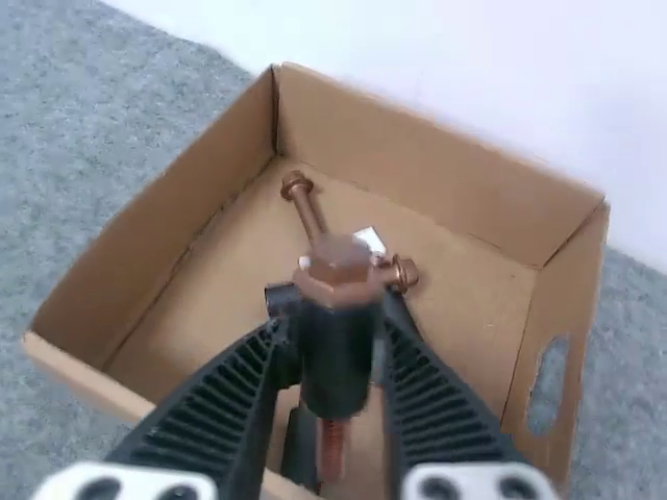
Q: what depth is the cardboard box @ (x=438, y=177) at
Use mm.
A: 267 mm
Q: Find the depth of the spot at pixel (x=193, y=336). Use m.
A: 0.233 m
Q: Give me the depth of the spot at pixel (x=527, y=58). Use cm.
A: 25.7 cm
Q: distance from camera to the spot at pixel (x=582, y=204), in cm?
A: 24.1 cm
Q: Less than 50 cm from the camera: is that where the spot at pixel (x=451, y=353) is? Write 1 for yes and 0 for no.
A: 1
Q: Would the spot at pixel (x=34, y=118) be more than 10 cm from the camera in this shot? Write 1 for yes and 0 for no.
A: 1
